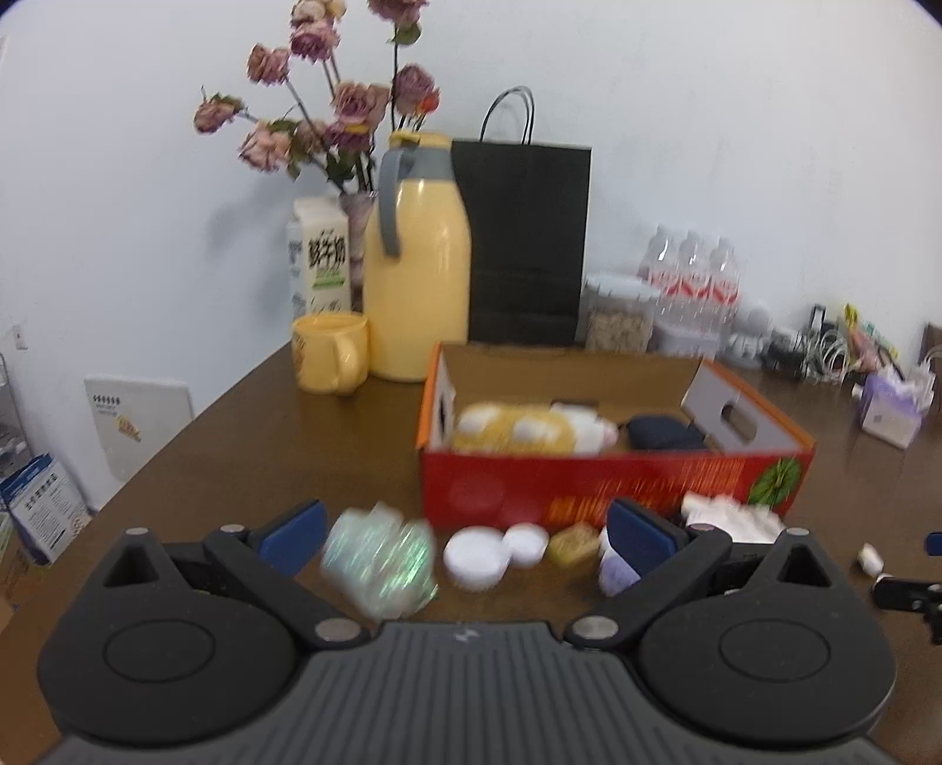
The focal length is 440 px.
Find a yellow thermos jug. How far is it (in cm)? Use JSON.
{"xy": [417, 250], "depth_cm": 49.2}
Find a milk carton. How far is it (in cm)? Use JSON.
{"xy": [318, 229], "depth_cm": 55.9}
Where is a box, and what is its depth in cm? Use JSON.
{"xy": [760, 455], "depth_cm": 27.8}
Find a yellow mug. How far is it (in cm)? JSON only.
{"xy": [328, 343], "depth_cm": 48.2}
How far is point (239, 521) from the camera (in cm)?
29.2
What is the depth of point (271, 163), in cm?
47.8
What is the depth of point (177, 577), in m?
0.07
